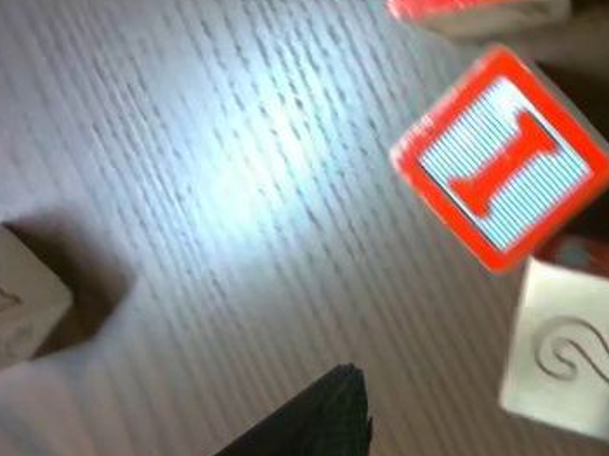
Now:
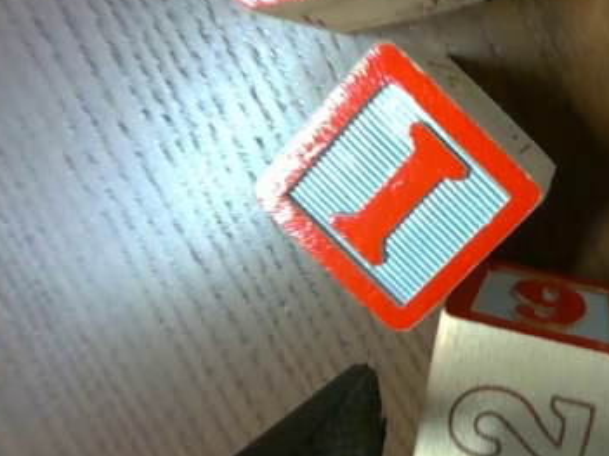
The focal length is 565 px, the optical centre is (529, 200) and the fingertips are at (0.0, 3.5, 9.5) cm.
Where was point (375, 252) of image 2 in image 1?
[481, 208]
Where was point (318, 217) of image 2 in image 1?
[437, 179]
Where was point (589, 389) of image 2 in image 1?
out of view
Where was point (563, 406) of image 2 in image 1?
out of view
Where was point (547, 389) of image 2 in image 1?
out of view
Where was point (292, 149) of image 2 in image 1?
[419, 125]
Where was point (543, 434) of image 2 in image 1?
out of view
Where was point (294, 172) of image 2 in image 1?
[421, 142]
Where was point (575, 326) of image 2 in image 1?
out of view
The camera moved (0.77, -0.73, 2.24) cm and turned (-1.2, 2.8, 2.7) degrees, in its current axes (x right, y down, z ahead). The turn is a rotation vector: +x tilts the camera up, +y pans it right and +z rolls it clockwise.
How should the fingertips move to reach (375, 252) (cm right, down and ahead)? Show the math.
Same point in image 1: (481, 208)
Lens distortion: small
Without the rotation = (481, 208) rotated by (1.2, -2.8, -2.7) degrees = (453, 199)
Shift in x = 453 - 375 = 78 px
Pixels from centre = 453 - 529 = -76 px
Depth = (focal length * move right - pixels from centre * move ahead) / shift = (565 * 0.77 - (-76) * 2.24) / 78 = (435.05 - (-170.24)) / 78 = 605.29 / 78 = 7.8 cm
Right of the camera = (x - centre x) * depth / focal length = (375 - 529) * 7.8 / 565 = -2.1 cm
Down from the camera = (y - centre y) * depth / focal length = (252 - 200) * 7.8 / 565 = 0.7 cm
Offset = (right, down, depth) - fingertips = (-2.1, 0.7, 7.8) - (0.0, 3.5, 9.5) = (-2.1, -2.8, -1.7) cm
Is that point where the fingertips would close? no
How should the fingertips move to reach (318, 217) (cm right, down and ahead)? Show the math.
Same point in image 1: (437, 179)
Lens distortion: small
Without the rotation = (437, 179) rotated by (1.2, -2.8, -2.7) degrees = (407, 172)
Shift in x = 407 - 318 = 89 px
Pixels from centre = 407 - 529 = -122 px
Depth = (focal length * move right - pixels from centre * move ahead) / shift = (565 * 0.77 - (-122) * 2.24) / 89 = (435.05 - (-273.28)) / 89 = 708.33 / 89 = 8.0 cm
Right of the camera = (x - centre x) * depth / focal length = (318 - 529) * 8.0 / 565 = -3.0 cm
Down from the camera = (y - centre y) * depth / focal length = (217 - 200) * 8.0 / 565 = 0.2 cm
Offset = (right, down, depth) - fingertips = (-3.0, 0.2, 8.0) - (0.0, 3.5, 9.5) = (-3.0, -3.3, -1.5) cm
Is that point where the fingertips would close? no
